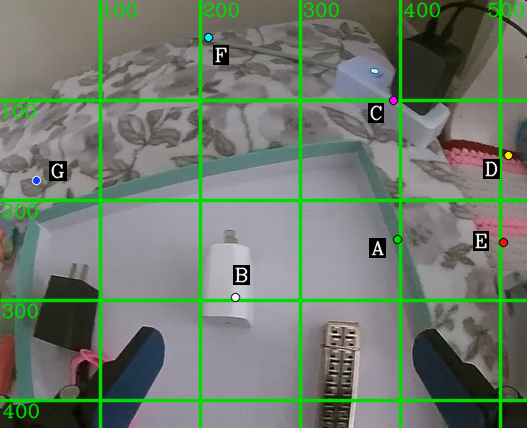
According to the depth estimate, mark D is 25.0 cm from the camera.
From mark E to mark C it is 16.5 cm.
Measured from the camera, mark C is 24.3 cm away.
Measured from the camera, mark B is 15.2 cm away.
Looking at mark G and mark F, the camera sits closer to mark G.
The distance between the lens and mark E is 20.8 cm.
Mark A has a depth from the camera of 18.2 cm.
